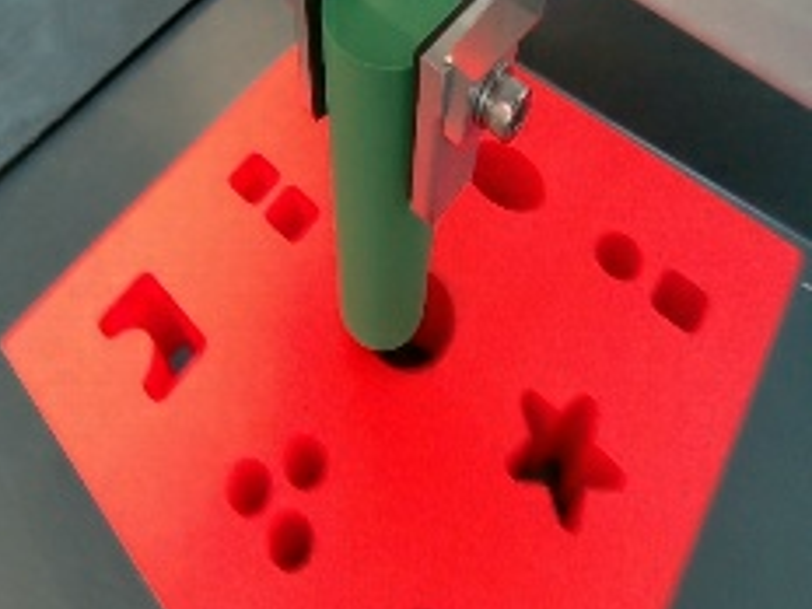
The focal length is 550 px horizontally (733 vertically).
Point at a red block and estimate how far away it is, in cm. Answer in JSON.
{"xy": [526, 488], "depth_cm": 17.9}
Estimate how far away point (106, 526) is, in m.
0.230
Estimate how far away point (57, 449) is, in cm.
24.6
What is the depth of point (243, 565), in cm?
17.3
